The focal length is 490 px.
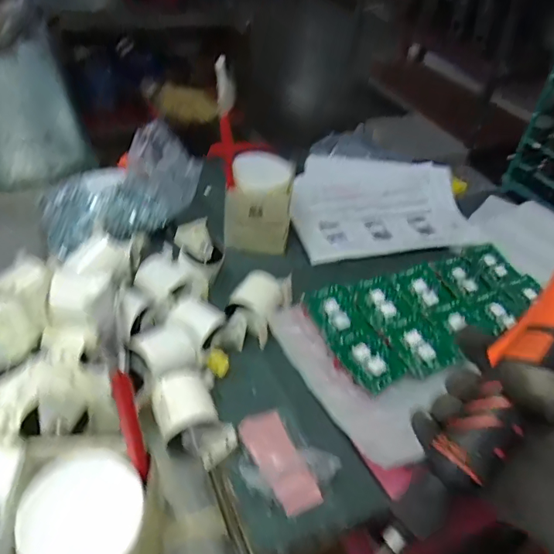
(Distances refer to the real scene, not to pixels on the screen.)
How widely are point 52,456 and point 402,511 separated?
286 mm

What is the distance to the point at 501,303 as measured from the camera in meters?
0.71

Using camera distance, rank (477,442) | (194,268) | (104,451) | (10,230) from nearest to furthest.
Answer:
(477,442) → (104,451) → (194,268) → (10,230)

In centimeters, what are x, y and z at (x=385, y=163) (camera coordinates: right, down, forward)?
(22.9, -23.9, 103.9)

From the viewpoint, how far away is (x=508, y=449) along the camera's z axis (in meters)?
0.31

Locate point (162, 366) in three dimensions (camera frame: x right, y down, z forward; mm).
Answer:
(-128, 101, 554)

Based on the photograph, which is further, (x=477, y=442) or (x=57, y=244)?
(x=57, y=244)

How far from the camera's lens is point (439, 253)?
2.924 ft

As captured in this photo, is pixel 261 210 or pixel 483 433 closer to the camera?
pixel 483 433

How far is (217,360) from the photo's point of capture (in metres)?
0.63

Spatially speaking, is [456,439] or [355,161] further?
[355,161]

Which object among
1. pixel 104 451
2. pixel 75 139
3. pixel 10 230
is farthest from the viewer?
pixel 75 139

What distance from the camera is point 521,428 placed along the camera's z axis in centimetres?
31.4

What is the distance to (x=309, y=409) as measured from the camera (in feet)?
1.89

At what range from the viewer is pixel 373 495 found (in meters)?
0.52

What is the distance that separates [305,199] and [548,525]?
0.82 m

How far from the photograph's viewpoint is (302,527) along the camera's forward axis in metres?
0.49

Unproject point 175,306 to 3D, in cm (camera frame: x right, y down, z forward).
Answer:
(-13.3, 3.8, 64.3)

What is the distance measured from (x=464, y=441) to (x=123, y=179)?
26.46 inches

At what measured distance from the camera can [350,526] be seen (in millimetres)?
501

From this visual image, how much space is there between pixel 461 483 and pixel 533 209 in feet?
2.88

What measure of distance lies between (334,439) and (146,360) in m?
0.23

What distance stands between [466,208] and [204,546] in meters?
0.93
